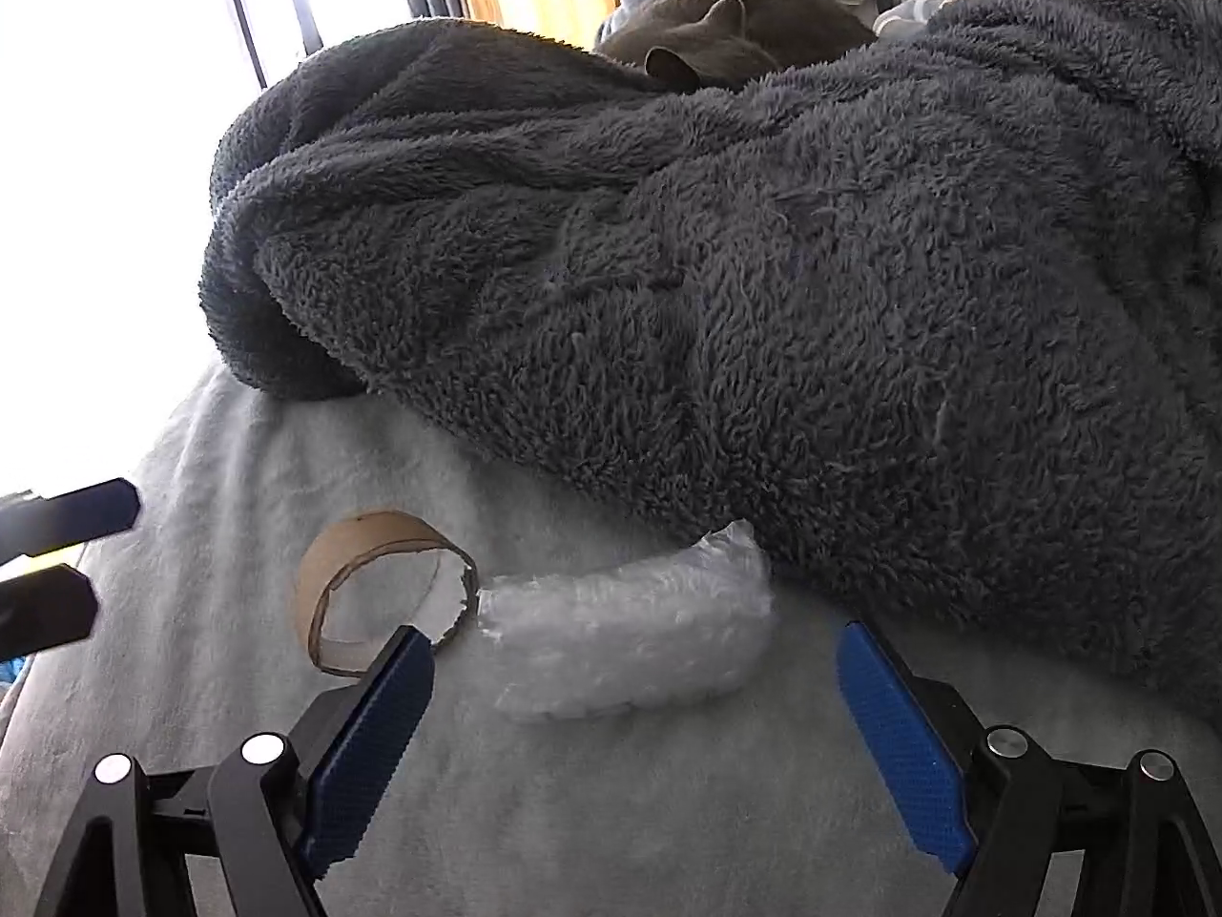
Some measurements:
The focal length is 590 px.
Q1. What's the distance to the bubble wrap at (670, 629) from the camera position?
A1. Roughly 12.5 centimeters from the viewpoint.

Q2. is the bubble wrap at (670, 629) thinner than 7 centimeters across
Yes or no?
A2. Yes

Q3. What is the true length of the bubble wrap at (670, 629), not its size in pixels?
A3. 6.5 centimeters end to end.

